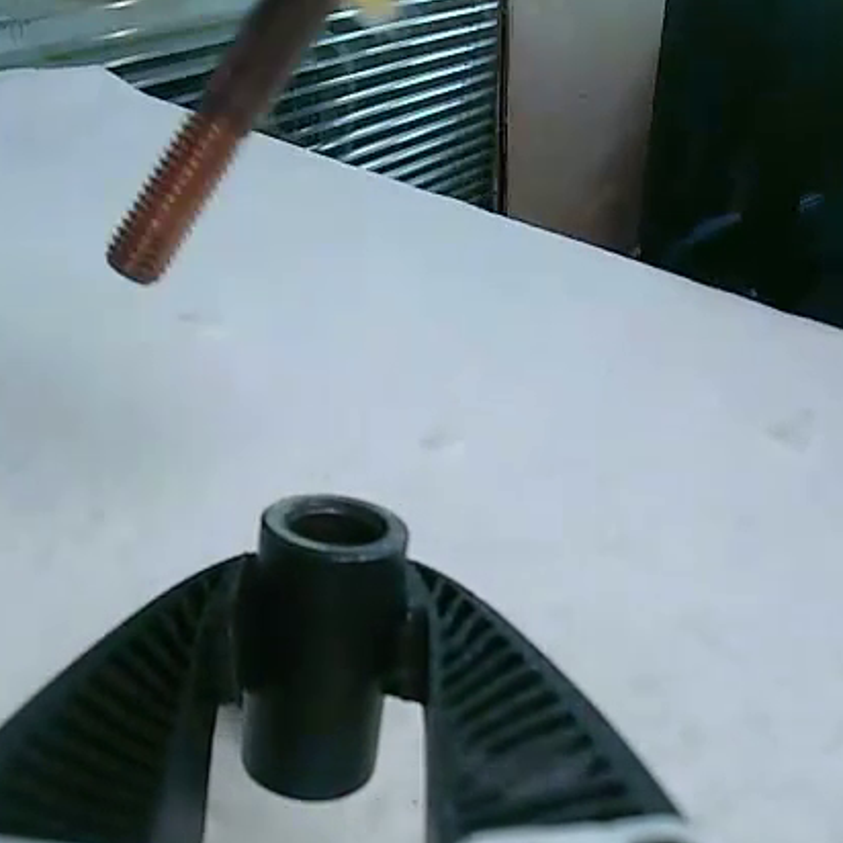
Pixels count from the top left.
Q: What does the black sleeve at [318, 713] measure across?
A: About 2.2 cm.
